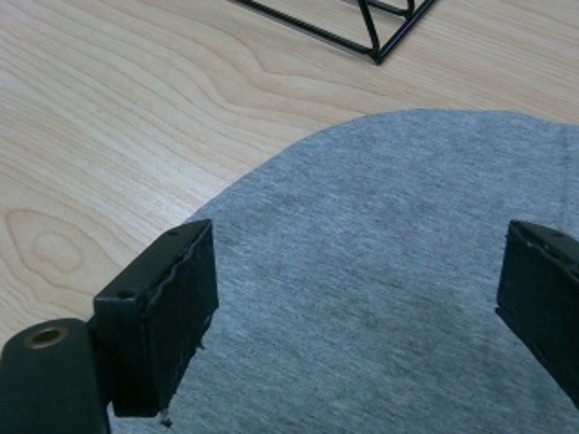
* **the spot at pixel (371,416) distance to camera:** 0.12 m.
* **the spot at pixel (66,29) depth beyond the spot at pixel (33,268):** 0.07 m.
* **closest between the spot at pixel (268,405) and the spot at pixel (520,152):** The spot at pixel (268,405).
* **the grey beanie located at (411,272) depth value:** 0.14 m.
